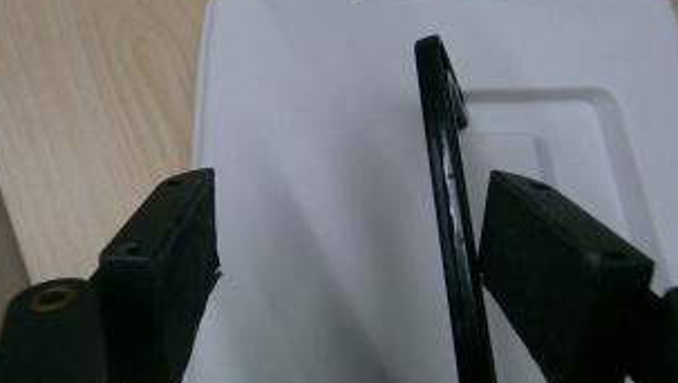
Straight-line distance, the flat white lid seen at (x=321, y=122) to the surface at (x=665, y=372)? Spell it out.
Twelve centimetres
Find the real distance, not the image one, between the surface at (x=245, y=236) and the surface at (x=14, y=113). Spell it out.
Twelve centimetres
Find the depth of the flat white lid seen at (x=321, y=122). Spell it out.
Seventeen centimetres
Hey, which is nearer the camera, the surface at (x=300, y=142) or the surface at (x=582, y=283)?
The surface at (x=582, y=283)
